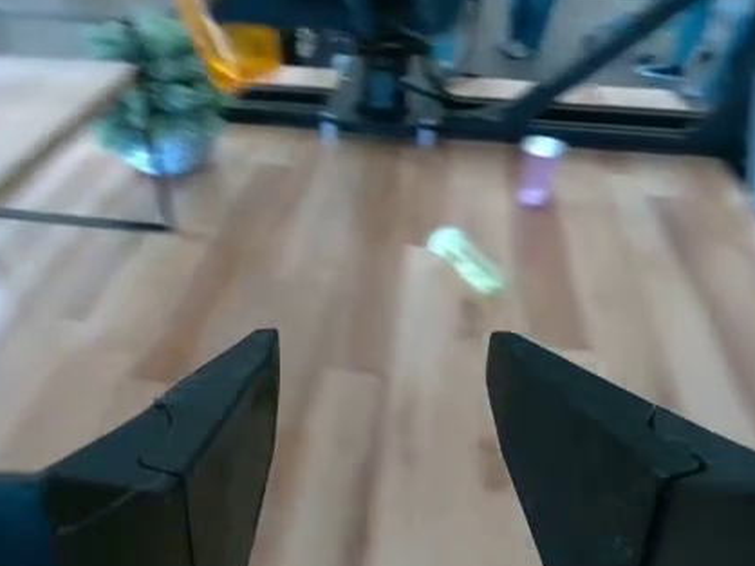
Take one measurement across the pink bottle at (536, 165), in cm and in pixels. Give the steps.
True size ≈ 6.4 cm
Edge pixels: (525, 205), (546, 136)
Size in the image = √((546 - 525)² + (205 - 136)²) = 72 px
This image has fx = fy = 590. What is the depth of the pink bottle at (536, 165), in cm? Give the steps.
Depth = focal length × true size / size in the image = 590 × 6.4 / 72 = 52.4 cm
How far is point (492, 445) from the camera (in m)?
0.338
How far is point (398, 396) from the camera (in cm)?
36.7
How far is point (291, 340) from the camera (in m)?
0.404
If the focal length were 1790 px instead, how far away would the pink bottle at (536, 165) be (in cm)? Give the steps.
Depth = focal length × true size / size in the image = 1790 × 6.4 / 72 = 159.1 cm
